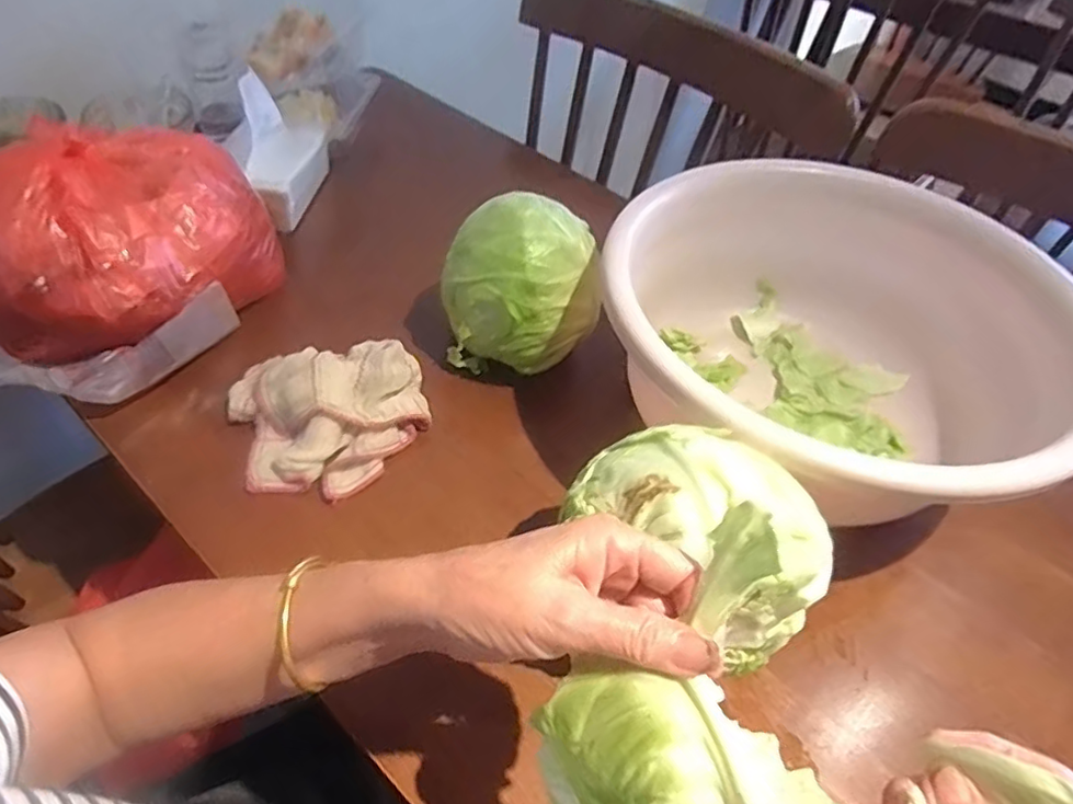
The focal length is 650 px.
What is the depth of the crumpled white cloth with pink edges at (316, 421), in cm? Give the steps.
Endpoints: (226, 415), (431, 415)
Physical size ≈ 15.8 cm
Size in the image = 431 - 226 = 205 px
Depth = focal length × physical size / size in the image = 650 × 15.8 / 205 = 50.1 cm
